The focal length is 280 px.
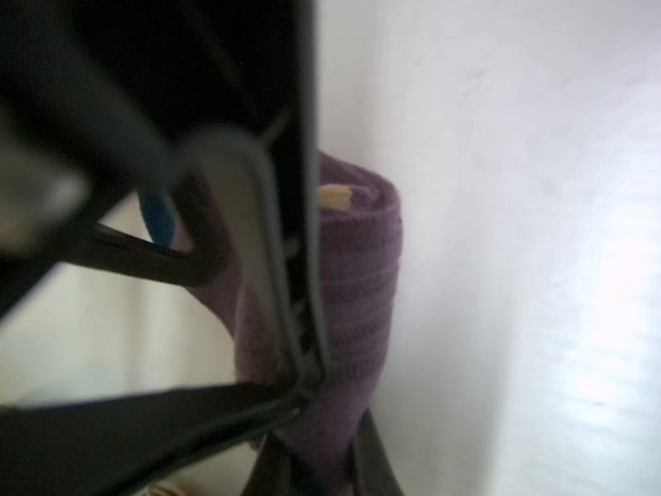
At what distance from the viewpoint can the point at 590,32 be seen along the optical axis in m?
0.071

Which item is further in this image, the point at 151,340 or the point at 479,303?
the point at 151,340

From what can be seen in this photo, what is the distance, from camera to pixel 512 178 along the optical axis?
8.1cm

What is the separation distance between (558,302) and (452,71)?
0.225 ft

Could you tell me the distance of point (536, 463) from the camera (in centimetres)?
8.7

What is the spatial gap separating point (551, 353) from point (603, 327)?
0.014 m

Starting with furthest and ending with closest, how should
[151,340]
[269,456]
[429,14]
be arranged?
[151,340] → [429,14] → [269,456]

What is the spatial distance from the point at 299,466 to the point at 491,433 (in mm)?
66

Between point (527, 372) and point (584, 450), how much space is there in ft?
0.078

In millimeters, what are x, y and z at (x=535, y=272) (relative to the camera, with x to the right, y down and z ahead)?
(58, 6, 81)

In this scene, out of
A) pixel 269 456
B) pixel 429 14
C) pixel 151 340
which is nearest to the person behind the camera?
pixel 269 456

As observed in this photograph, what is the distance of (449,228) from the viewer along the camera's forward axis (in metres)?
0.089

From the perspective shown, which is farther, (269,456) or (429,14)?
(429,14)

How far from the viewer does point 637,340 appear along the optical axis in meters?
0.074

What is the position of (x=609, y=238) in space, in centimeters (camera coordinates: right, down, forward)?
(7.1, -0.2, 7.4)

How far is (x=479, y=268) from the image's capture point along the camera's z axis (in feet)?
0.286

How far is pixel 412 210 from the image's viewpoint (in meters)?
0.094

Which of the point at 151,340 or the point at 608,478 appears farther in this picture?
the point at 151,340

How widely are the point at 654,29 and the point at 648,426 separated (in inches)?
3.59

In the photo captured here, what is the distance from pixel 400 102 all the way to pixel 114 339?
22.1 centimetres

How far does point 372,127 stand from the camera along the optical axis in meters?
0.096

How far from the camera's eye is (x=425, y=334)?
97 millimetres

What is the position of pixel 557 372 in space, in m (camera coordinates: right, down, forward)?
(0.065, 0.033, 0.082)
